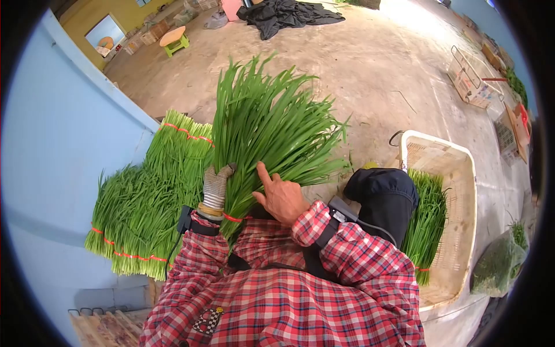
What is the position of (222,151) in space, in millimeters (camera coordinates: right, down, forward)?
(-110, -25, 376)

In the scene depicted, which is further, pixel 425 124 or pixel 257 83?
pixel 425 124

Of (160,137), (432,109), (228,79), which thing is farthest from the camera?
(432,109)

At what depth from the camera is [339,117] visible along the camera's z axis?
38.25 inches

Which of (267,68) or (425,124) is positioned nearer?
(425,124)

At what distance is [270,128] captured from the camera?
0.39 meters

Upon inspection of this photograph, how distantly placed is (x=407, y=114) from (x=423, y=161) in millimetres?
477

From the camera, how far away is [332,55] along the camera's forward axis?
4.049 ft

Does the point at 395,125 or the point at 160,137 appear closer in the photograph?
the point at 160,137

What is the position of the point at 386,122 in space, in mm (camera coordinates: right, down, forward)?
(710, -258, 929)

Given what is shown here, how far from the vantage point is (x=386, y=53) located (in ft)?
3.84

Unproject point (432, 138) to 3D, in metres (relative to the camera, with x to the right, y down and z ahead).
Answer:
(0.653, -0.101, 0.498)

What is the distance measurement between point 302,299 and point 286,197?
0.646 feet

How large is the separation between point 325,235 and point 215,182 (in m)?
0.25

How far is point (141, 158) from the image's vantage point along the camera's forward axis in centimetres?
85.7

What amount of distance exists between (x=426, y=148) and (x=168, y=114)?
128.5 centimetres

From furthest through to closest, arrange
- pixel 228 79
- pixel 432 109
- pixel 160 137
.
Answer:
pixel 432 109
pixel 160 137
pixel 228 79

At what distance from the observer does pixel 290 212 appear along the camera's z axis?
1.087ft

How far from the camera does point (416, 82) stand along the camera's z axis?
1.00 m

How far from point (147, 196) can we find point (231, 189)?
1.800 feet

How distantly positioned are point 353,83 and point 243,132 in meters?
1.07

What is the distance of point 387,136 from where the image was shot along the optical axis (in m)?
0.89

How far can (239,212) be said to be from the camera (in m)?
0.43
